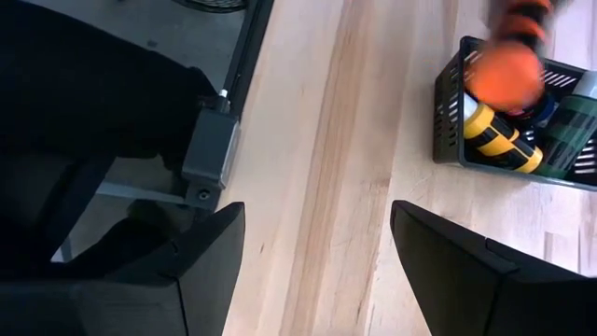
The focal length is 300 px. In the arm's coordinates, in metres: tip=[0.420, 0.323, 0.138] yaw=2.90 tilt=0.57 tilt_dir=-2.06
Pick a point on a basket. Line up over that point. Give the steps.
Basket: at (562, 75)
Going straight down, the gripper lands at: (283, 224)
Offset right in the image ≈ 0.249 m
Offset up in the image ≈ 0.134 m
Image right, in the arm's axes = (cos(yaw), sin(yaw)) = (cos(2.90), sin(2.90)) = (-0.971, 0.239)
Image up, in the arm's axes = (-sin(yaw), cos(yaw)) = (-0.239, -0.971)
Move = offset right · image right + offset up · image up = 0.249 · (-0.971, 0.239) + 0.134 · (-0.239, -0.971) = (-0.274, -0.071) m
New position = tip + move = (0.420, 0.323) + (-0.274, -0.071) = (0.146, 0.252) m
Length of the move = √((-0.274)² + (-0.071)²) = 0.283 m
Lined up to begin with (within 0.02 m)? 0.283 ≥ 0.02, so no
